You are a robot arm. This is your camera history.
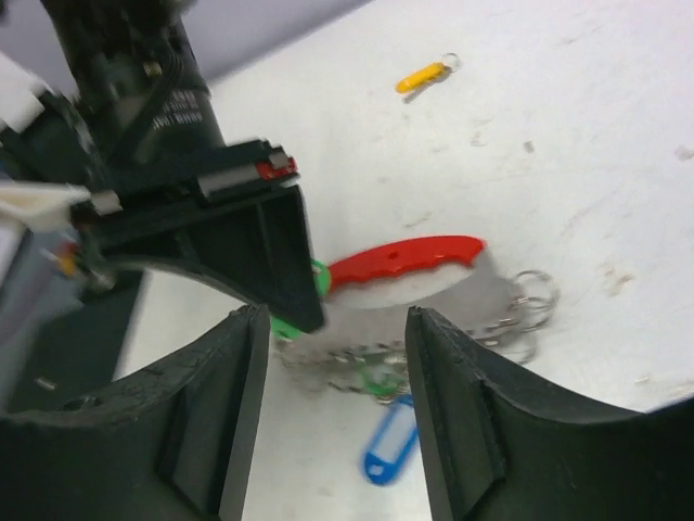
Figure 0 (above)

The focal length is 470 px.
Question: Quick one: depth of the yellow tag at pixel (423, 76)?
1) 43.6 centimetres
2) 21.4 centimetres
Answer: 1) 43.6 centimetres

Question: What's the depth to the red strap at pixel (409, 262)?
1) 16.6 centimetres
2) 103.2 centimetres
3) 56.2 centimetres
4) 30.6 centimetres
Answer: 4) 30.6 centimetres

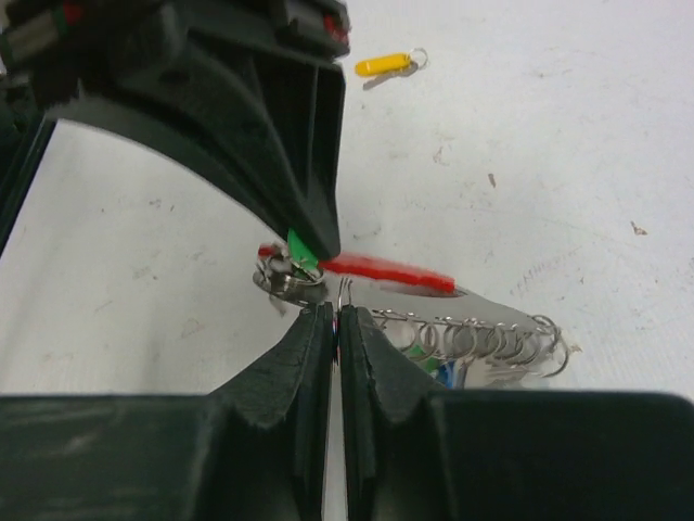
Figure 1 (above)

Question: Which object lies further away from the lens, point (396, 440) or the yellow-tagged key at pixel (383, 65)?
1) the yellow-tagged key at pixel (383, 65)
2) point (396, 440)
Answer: 1) the yellow-tagged key at pixel (383, 65)

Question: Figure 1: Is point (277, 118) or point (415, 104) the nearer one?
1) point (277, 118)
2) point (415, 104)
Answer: 1) point (277, 118)

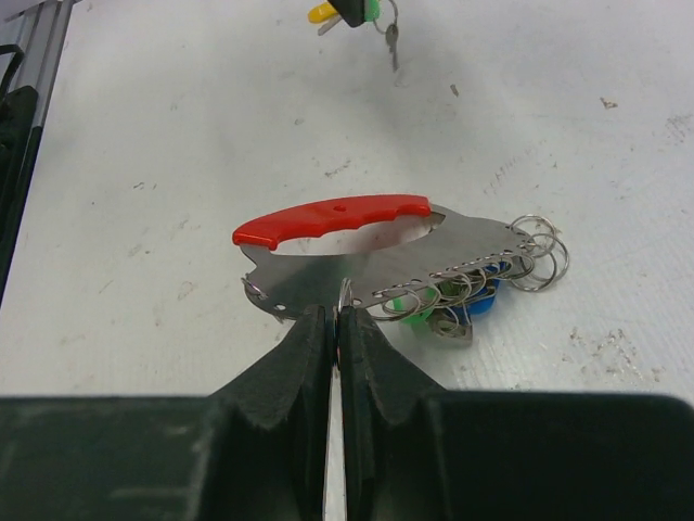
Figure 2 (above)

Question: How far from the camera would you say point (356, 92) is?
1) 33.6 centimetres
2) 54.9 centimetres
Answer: 1) 33.6 centimetres

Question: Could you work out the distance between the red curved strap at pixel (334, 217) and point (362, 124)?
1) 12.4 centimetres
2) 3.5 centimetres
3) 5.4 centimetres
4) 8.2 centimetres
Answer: 1) 12.4 centimetres

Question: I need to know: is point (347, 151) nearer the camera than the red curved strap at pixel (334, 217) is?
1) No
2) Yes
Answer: 1) No

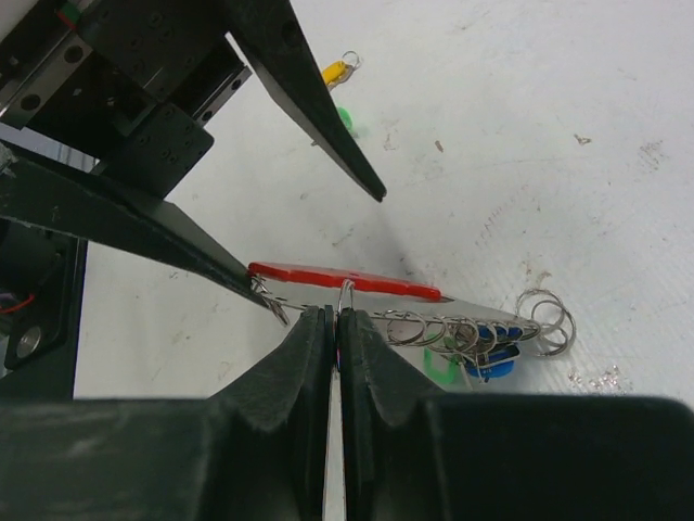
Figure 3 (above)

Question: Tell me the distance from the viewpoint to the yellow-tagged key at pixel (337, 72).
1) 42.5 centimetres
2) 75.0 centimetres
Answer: 1) 42.5 centimetres

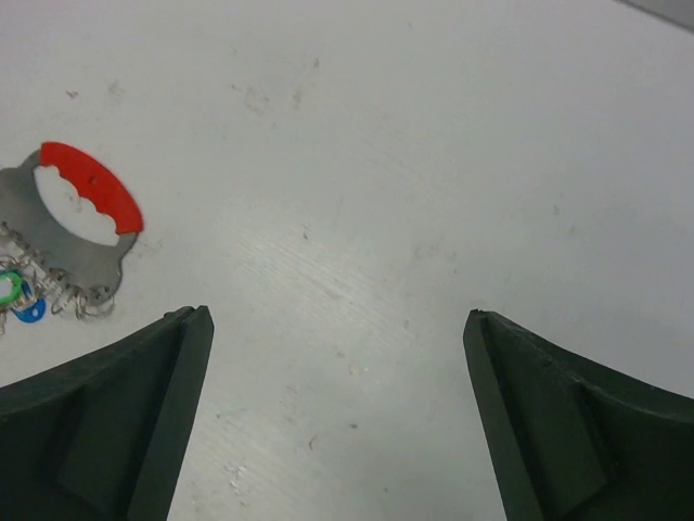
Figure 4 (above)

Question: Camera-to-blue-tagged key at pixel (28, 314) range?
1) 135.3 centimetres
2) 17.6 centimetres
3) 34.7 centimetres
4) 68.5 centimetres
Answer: 3) 34.7 centimetres

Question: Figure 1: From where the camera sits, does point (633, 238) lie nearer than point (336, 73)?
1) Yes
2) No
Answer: 2) No

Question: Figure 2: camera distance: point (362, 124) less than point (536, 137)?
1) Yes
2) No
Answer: 2) No

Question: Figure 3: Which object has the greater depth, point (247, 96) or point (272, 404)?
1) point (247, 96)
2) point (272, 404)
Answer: 1) point (247, 96)

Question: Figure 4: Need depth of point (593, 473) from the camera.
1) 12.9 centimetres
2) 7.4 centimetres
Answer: 2) 7.4 centimetres

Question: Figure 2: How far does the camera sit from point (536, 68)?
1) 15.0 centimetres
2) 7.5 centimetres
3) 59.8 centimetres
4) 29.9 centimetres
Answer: 4) 29.9 centimetres

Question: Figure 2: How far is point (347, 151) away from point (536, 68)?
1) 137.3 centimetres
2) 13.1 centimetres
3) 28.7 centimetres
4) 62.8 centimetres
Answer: 2) 13.1 centimetres

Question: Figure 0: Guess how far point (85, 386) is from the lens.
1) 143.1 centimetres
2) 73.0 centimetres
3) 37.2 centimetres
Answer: 3) 37.2 centimetres

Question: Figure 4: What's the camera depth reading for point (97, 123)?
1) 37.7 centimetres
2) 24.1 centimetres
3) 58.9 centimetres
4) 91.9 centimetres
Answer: 1) 37.7 centimetres

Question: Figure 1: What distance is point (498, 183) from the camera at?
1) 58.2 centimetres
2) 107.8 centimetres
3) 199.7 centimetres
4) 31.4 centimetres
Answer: 4) 31.4 centimetres

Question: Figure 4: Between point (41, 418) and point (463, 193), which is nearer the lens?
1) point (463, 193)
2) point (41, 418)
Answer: 2) point (41, 418)

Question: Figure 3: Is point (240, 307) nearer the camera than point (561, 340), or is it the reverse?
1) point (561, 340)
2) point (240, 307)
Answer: 1) point (561, 340)

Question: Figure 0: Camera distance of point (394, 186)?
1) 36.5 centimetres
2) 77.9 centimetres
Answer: 1) 36.5 centimetres

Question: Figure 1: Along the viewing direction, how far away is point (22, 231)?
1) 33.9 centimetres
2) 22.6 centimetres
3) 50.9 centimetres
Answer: 1) 33.9 centimetres

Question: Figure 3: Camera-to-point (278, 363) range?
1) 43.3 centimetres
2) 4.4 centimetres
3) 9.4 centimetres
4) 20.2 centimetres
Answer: 3) 9.4 centimetres

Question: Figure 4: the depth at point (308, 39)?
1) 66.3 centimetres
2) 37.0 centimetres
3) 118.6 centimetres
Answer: 2) 37.0 centimetres

